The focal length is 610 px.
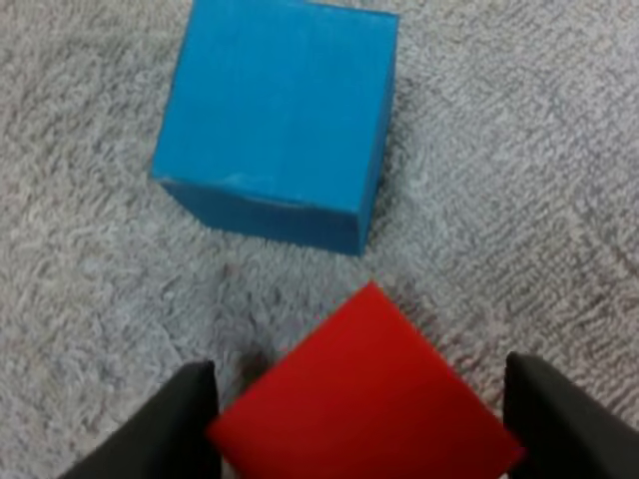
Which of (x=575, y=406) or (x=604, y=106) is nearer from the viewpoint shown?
(x=575, y=406)

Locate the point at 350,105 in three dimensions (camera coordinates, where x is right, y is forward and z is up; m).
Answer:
(0.004, 0.107, 0.025)

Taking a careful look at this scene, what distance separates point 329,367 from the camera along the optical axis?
0.095 m

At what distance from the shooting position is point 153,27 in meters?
0.155

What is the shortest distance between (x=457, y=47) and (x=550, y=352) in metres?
0.076

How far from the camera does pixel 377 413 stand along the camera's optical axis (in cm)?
9.3

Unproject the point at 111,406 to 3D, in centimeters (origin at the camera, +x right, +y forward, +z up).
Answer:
(-4.9, 13.9, -3.6)

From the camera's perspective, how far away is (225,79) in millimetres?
109

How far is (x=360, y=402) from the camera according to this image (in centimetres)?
9.4

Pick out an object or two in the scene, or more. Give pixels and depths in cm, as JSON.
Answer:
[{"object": "solid blue cube", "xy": [281, 120], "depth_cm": 10.7}, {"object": "small red cube", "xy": [369, 400], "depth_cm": 9.3}]

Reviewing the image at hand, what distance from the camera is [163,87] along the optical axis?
0.498 ft

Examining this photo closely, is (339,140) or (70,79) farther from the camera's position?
(70,79)

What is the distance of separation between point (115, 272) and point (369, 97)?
7.5cm

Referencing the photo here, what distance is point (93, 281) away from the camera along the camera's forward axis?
0.144 metres

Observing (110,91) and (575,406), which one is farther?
(110,91)

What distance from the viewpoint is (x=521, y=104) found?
0.146m

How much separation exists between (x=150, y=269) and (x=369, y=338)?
0.230 feet
